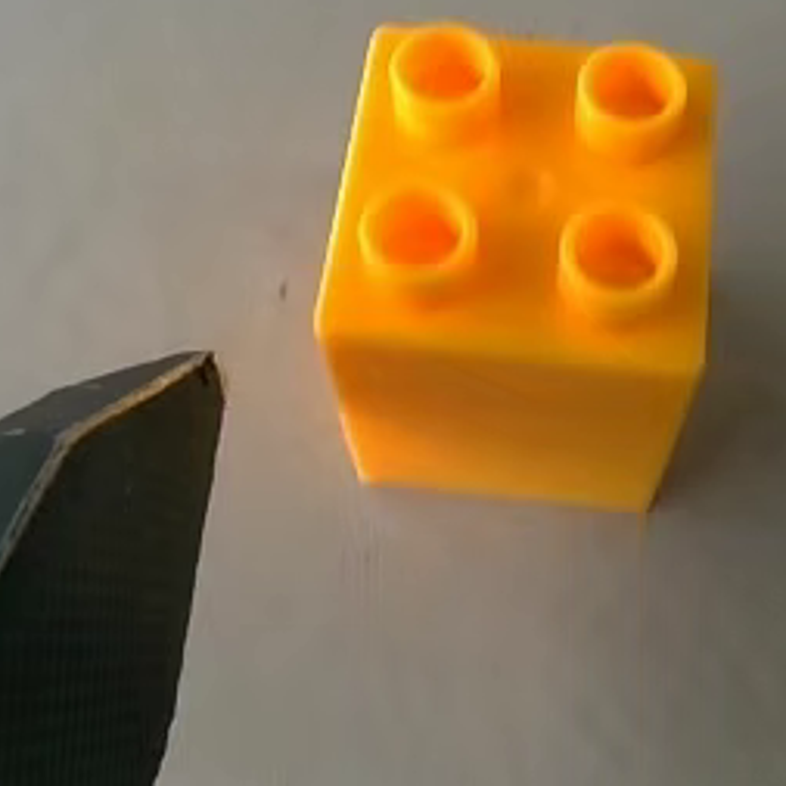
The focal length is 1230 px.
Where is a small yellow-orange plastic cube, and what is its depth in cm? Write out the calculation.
Pixel: (514, 299)
Endpoints: (331, 246), (705, 284)
Size in pixels = √((705 − 331)² + (284 − 246)²) = 376 px
Real size ≈ 3.0 cm
Depth = focal length × real size ÷ size in pixels = 1230 × 3.0 ÷ 376 = 9.8 cm
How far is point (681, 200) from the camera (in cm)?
10.0
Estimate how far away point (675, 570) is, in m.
0.124
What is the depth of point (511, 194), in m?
0.101
